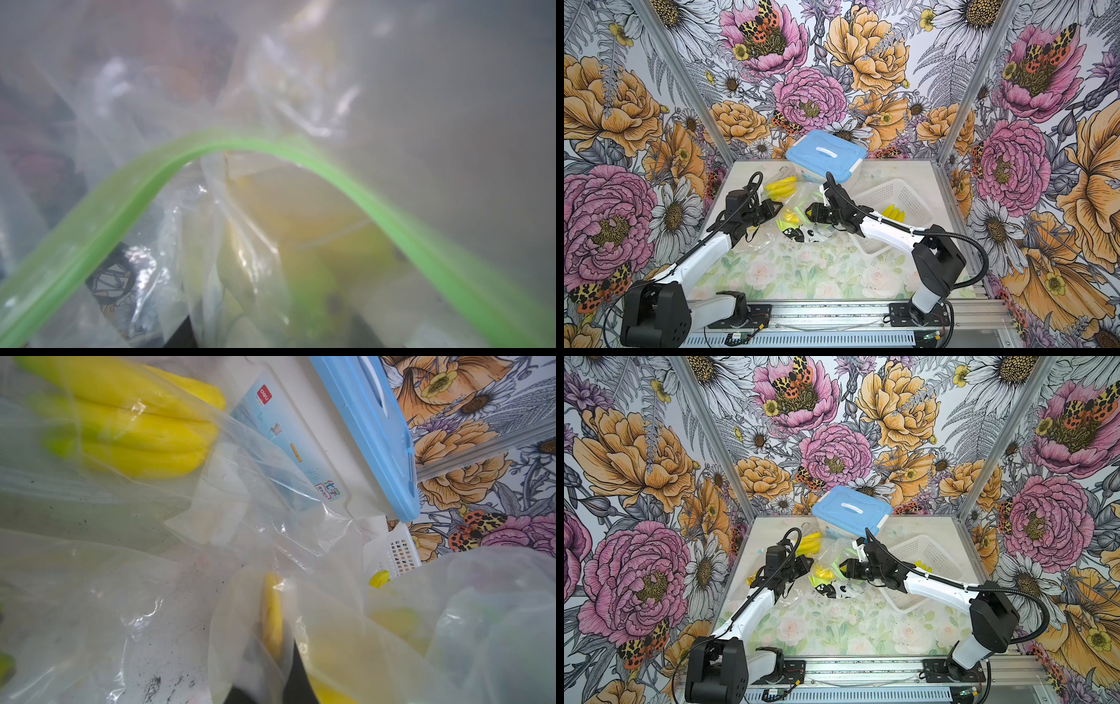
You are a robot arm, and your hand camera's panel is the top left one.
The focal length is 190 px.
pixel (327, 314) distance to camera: 0.08 metres
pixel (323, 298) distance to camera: 0.09 metres
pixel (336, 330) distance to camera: 0.07 metres
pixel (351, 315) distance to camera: 0.07 metres
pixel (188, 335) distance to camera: 0.06 metres
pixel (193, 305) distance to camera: 0.07 metres
